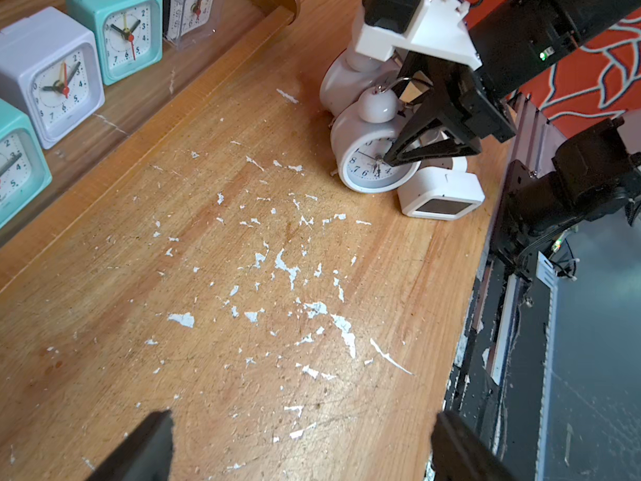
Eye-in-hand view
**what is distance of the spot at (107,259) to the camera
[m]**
0.242 meters, roughly.

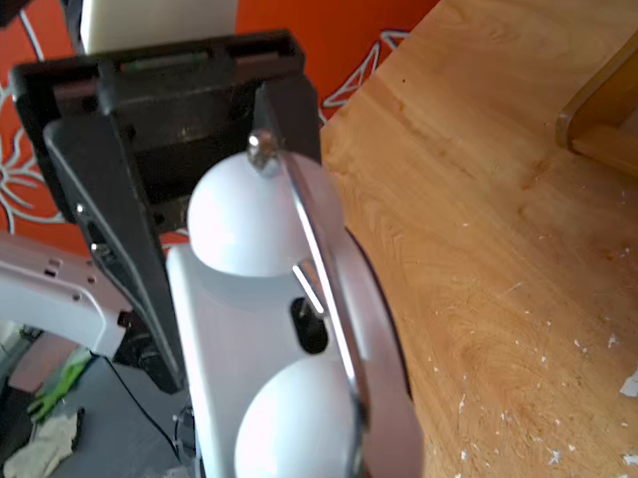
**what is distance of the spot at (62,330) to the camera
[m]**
0.352 meters, roughly.

